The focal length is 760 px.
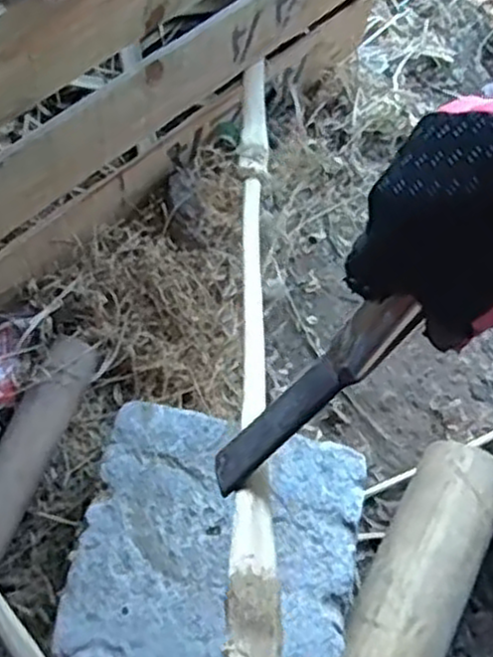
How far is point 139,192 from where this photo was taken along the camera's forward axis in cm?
73.1

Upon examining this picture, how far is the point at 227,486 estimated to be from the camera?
0.406 meters

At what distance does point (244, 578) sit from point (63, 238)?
16.24 inches

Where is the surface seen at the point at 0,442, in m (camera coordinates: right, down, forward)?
(-0.201, 0.093, 0.616)

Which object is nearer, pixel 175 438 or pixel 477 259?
pixel 477 259

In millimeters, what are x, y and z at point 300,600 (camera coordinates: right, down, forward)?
(36, 185, 534)

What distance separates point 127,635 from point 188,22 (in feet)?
2.324

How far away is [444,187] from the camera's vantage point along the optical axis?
324 millimetres

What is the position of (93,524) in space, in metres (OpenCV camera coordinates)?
(-0.110, 0.140, 0.549)

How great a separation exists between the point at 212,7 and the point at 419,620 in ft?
2.460

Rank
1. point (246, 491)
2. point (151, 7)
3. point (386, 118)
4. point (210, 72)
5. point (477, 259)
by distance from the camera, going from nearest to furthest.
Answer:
1. point (477, 259)
2. point (246, 491)
3. point (151, 7)
4. point (210, 72)
5. point (386, 118)

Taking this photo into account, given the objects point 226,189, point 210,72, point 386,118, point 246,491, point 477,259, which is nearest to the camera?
point 477,259

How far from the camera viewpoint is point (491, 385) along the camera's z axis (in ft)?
2.482

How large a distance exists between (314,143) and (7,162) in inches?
14.84

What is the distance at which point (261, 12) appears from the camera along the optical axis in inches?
26.02

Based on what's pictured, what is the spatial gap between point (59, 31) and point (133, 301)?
287 mm

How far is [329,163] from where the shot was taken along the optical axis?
32.64 inches

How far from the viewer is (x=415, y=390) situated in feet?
2.418

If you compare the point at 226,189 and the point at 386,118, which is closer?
the point at 226,189

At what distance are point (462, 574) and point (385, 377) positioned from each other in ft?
0.650

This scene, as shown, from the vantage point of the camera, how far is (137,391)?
0.689 m

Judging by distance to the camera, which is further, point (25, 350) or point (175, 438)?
point (25, 350)

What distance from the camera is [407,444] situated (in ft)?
2.332
